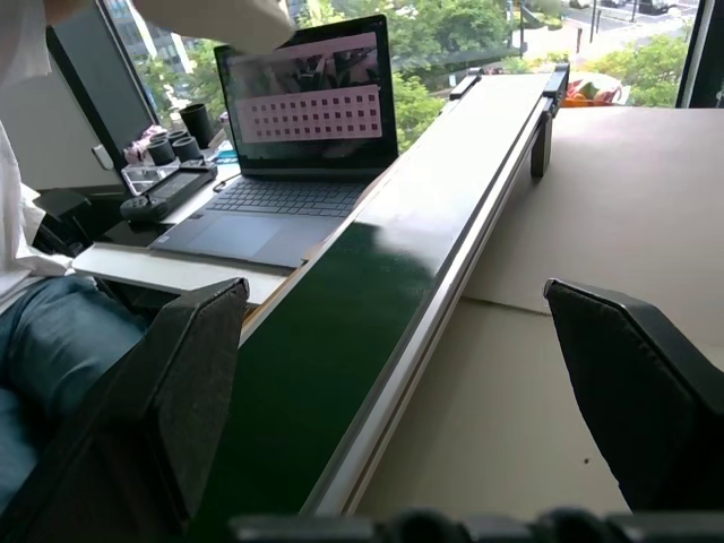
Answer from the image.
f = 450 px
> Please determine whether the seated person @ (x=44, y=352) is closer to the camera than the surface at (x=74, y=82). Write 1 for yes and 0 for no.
1
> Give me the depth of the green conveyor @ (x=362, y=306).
235 mm
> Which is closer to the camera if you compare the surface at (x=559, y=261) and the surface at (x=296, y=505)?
the surface at (x=296, y=505)
